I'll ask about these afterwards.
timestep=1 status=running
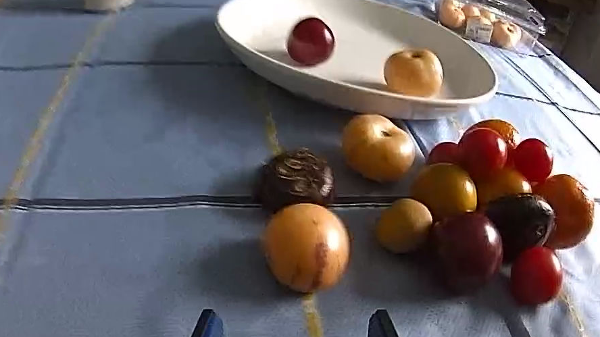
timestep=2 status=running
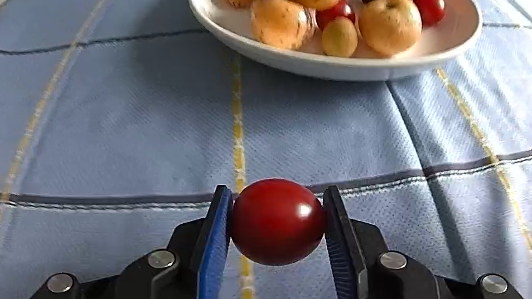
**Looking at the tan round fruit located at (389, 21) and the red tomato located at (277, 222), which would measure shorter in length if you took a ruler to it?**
red tomato

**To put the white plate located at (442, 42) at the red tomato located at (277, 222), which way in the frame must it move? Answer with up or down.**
down

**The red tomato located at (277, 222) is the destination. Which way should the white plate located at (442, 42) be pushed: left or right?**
left

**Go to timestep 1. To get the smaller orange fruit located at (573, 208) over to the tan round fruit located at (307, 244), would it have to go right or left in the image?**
left

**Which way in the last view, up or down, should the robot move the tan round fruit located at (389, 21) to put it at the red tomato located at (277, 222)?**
down

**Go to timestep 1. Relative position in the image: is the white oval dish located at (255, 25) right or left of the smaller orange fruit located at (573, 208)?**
left

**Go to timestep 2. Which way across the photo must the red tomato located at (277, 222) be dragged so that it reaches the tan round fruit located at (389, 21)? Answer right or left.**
right

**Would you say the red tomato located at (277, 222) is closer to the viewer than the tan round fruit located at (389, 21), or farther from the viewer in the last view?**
closer

